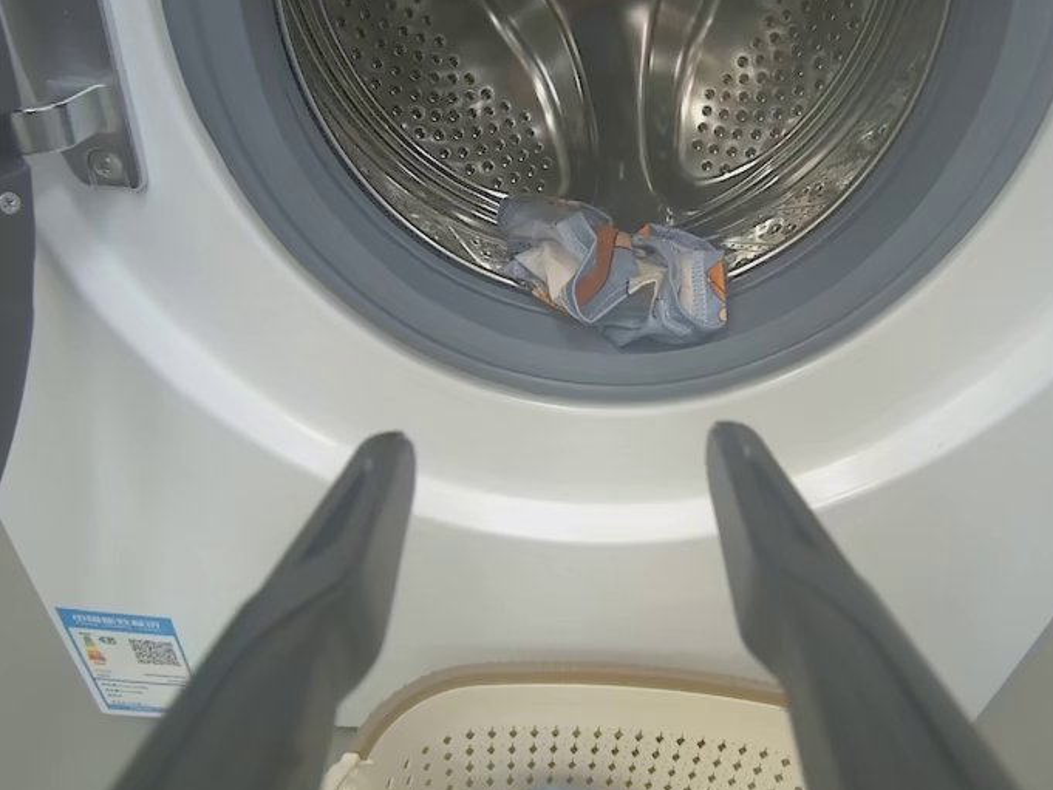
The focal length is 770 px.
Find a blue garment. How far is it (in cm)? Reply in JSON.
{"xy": [633, 280], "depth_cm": 35.1}
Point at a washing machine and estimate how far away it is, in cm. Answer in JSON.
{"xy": [104, 61], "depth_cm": 25.7}
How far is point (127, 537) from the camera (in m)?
0.38
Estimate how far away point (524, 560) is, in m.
0.40
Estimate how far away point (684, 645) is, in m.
0.44
